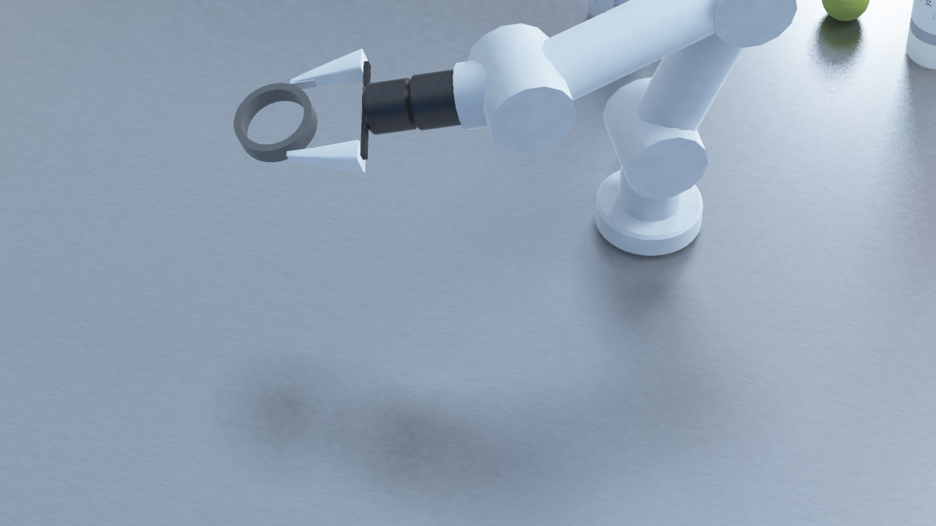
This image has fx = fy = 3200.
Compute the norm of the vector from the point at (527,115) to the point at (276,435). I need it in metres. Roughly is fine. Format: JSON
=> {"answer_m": 0.5}
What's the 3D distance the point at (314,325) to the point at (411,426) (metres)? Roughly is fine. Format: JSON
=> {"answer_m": 0.2}
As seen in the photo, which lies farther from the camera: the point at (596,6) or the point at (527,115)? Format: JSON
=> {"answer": "point at (596,6)"}
